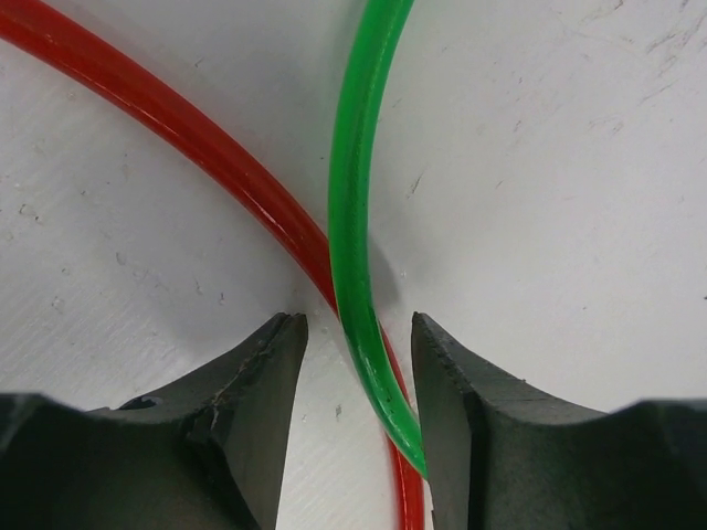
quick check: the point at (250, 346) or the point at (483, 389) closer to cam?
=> the point at (483, 389)
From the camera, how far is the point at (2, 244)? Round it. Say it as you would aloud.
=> five inches
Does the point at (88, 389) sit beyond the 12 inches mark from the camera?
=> no
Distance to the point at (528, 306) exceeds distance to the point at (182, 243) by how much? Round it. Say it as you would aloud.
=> two inches
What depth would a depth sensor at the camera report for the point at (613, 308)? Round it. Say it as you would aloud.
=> eight inches
